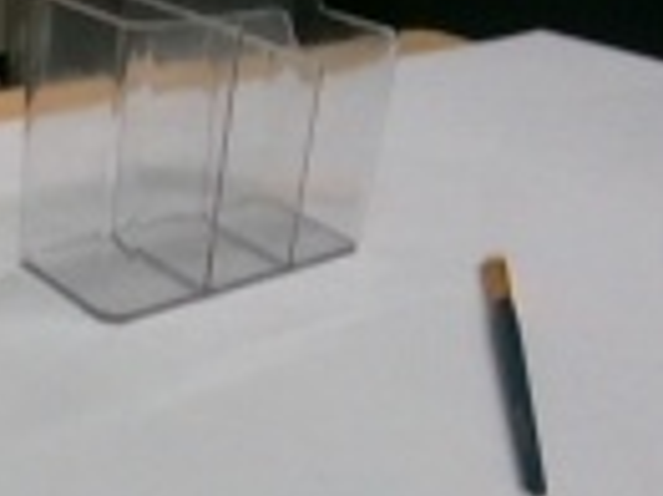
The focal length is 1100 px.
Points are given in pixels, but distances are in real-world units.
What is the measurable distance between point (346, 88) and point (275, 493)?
16.3cm

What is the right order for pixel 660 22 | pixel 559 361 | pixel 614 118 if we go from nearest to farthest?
1. pixel 559 361
2. pixel 614 118
3. pixel 660 22

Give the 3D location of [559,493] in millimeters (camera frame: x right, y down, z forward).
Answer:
(59, 67, 321)

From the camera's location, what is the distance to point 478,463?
12.89 inches

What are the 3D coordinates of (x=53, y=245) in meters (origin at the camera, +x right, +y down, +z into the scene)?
(-0.097, -0.001, 0.375)

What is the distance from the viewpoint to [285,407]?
336 mm

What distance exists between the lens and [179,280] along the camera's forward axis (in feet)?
1.242

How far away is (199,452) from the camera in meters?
0.306

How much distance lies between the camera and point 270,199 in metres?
0.397

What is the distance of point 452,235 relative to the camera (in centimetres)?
48.1

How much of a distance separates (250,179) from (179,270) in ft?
0.131

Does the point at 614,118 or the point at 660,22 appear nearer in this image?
the point at 614,118

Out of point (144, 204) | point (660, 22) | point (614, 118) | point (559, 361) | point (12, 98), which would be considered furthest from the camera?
point (660, 22)

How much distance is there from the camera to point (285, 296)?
1.327ft

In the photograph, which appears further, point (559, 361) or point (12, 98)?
point (12, 98)

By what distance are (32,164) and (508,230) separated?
0.213 metres

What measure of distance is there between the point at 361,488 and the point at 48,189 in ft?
0.488

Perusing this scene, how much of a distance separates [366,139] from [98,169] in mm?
117

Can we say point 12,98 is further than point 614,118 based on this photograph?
No

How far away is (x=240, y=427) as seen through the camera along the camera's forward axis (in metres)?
0.322

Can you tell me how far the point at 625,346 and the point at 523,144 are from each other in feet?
0.688

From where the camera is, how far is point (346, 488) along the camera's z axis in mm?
305

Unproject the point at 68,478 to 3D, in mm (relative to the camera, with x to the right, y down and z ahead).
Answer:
(-69, 61, 284)
